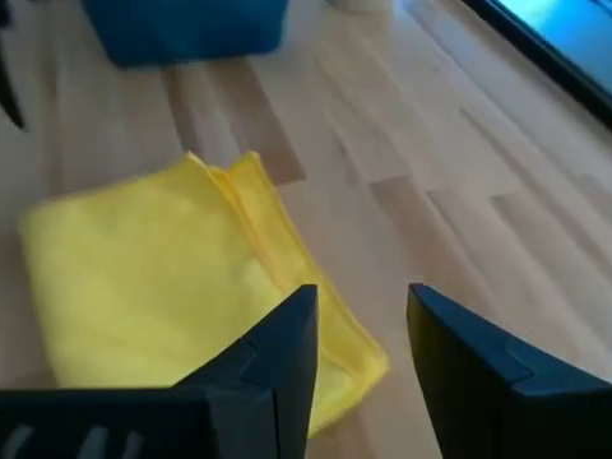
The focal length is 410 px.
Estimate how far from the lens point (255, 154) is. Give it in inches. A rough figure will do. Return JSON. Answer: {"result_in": 13}
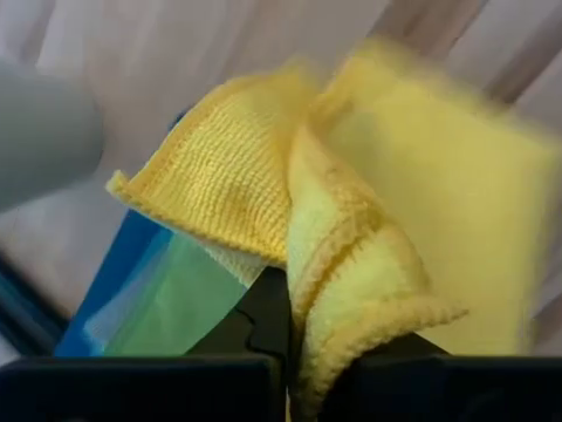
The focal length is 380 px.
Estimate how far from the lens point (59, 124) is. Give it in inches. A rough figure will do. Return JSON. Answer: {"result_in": 10}
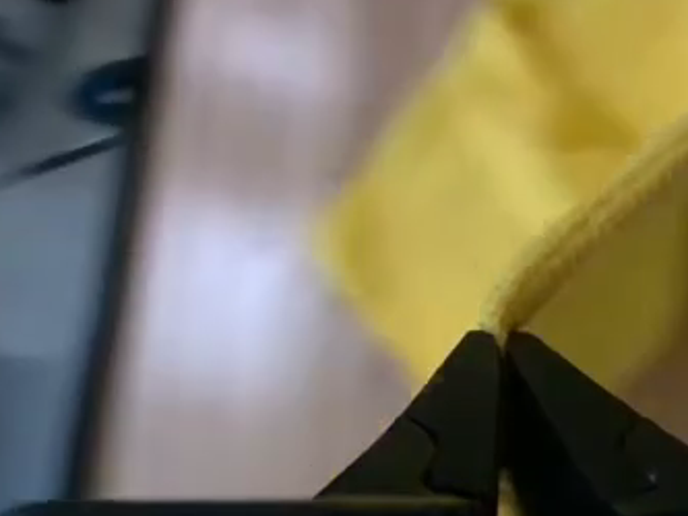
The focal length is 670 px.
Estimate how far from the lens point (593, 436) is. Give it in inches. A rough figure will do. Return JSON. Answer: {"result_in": 3}
